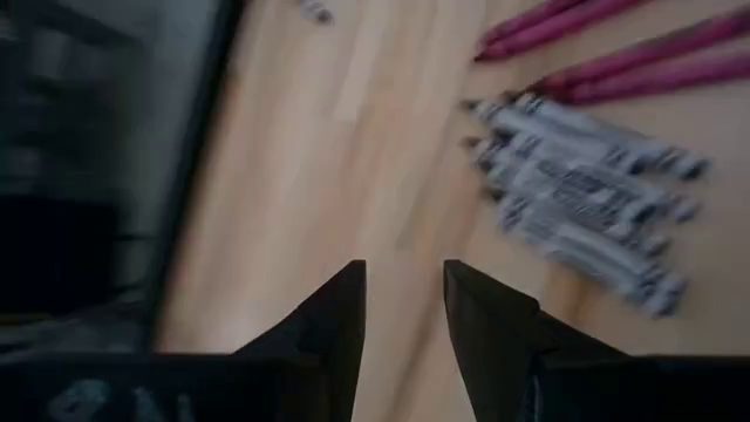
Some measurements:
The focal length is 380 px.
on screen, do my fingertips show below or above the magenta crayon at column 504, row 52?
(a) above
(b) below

b

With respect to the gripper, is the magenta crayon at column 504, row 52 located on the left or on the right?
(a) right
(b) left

a

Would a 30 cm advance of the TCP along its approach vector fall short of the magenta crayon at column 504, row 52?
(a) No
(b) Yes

a

